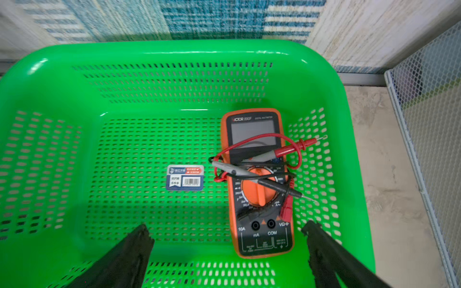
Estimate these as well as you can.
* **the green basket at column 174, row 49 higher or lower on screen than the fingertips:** higher
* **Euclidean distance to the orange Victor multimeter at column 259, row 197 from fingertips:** 10.5 cm
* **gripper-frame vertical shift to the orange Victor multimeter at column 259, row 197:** 5.2 cm down
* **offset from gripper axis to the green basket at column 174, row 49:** 6.1 cm left / 9.4 cm up
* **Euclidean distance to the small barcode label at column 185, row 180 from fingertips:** 15.7 cm
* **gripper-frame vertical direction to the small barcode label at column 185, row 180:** down
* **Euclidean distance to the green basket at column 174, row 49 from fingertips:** 18.2 cm
